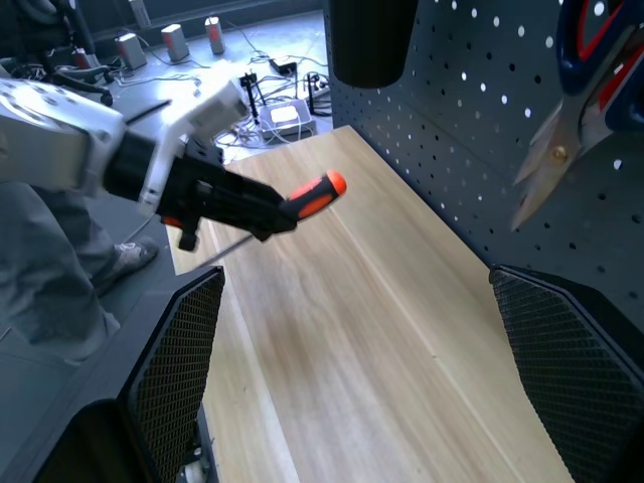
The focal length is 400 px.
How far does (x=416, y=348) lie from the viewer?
1.119ft

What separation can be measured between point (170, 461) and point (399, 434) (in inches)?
10.40

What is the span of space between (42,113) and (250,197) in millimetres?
140

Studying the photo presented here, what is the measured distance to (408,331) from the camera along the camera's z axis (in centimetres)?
35.4

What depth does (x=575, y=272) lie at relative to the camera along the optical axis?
0.955 ft

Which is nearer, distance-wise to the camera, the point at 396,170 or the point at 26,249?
the point at 396,170

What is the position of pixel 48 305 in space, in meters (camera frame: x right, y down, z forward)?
(-0.582, 0.139, 0.851)

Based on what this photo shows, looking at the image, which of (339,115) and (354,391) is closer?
(354,391)

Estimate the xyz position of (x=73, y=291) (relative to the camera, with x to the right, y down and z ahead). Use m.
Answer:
(-0.545, 0.112, 0.881)

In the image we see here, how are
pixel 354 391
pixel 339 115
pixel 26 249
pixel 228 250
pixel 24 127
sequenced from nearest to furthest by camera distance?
pixel 24 127 < pixel 354 391 < pixel 228 250 < pixel 339 115 < pixel 26 249

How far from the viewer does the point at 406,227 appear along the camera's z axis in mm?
442

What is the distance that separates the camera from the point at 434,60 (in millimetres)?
356

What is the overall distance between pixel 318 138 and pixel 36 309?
71.8 cm

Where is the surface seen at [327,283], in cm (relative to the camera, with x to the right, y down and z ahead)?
(1.0, 4.2, 40.2)

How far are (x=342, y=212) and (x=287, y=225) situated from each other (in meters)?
0.157

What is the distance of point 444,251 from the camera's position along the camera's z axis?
1.350 ft

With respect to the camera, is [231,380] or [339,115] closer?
[231,380]

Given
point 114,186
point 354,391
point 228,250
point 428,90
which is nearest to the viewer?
point 114,186

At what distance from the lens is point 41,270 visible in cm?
82.1

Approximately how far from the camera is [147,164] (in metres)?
0.265

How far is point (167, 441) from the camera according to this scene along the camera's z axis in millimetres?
69

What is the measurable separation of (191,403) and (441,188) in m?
0.394

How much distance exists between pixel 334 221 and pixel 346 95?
0.228m
